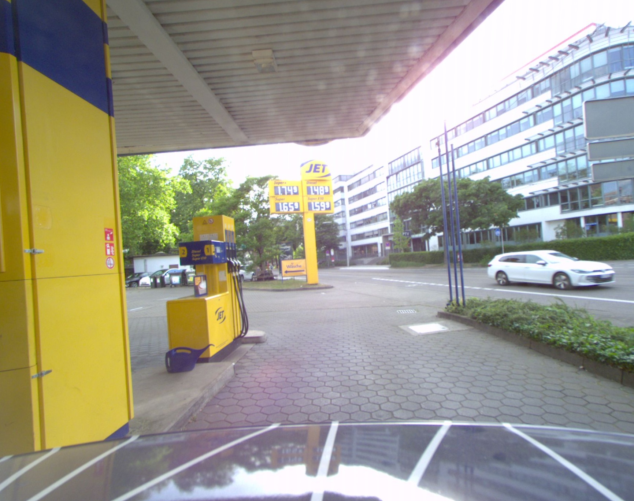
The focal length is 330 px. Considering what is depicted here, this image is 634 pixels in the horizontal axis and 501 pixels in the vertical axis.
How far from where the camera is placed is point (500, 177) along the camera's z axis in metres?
40.8

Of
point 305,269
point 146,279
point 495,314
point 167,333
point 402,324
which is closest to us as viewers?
point 167,333

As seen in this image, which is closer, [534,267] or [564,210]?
[534,267]

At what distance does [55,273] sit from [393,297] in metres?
13.2

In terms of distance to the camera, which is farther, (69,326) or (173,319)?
(173,319)

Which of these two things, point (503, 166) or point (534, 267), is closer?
point (534, 267)

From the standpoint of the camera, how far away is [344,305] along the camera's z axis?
12.7 m

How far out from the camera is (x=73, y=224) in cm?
246

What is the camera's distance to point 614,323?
7.11 meters

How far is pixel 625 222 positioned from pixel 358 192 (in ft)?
182

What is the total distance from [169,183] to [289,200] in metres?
28.4

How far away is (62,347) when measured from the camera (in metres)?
2.29

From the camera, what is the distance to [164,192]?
41832 mm

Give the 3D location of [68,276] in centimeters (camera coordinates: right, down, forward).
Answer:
(-169, 18, 238)

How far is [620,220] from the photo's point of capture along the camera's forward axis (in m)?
29.6

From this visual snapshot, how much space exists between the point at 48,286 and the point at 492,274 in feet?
53.4

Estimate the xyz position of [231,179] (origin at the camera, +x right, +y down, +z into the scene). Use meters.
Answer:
(-15.32, -12.83, 61.90)

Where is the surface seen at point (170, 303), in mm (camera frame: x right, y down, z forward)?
(-7329, 2682, 17303)

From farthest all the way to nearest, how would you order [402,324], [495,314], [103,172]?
[402,324], [495,314], [103,172]

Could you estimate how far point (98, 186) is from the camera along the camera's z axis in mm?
2750

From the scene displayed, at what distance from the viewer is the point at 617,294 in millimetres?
10557

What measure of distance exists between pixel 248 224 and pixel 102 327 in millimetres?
25290

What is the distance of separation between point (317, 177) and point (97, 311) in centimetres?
1914
